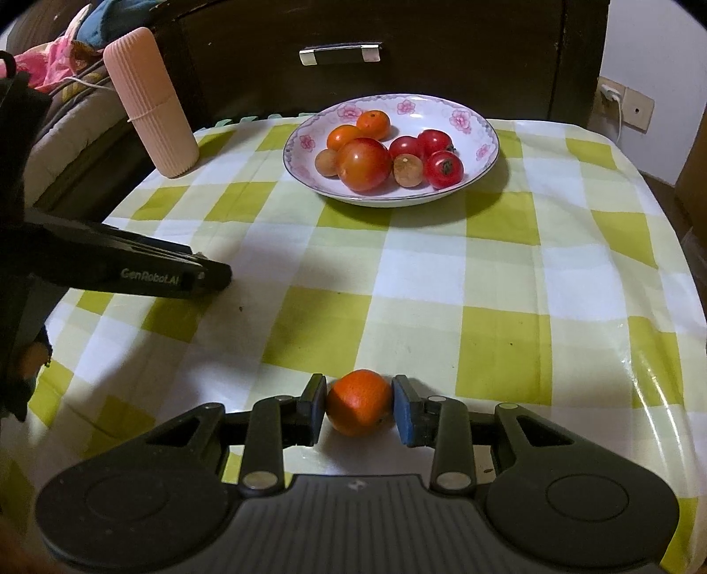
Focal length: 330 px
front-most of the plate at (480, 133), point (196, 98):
the plate at (480, 133)
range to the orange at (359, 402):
13.0 cm
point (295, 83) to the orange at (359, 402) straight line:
38.3 cm
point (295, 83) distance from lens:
33.3 cm
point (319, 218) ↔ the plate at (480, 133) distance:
16.5 cm
